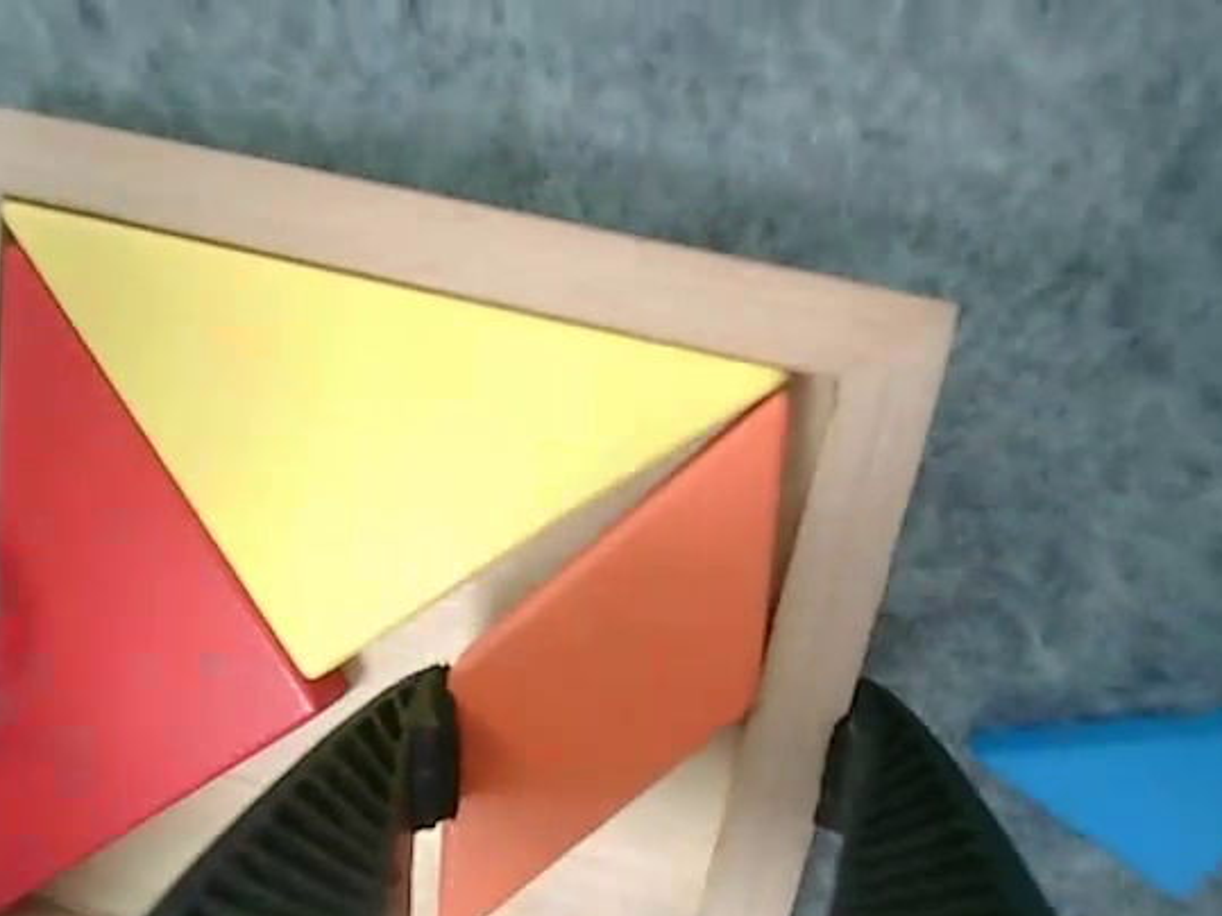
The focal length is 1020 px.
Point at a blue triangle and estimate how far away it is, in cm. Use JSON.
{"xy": [1166, 783], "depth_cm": 13.4}
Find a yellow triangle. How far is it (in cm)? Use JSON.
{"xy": [370, 431], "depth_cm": 12.3}
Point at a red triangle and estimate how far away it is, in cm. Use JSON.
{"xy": [87, 613], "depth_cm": 13.5}
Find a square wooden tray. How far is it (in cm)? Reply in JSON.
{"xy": [443, 248], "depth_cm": 11.5}
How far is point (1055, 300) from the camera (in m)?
0.13
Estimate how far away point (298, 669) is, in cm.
13.4
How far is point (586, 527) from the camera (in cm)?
12.9
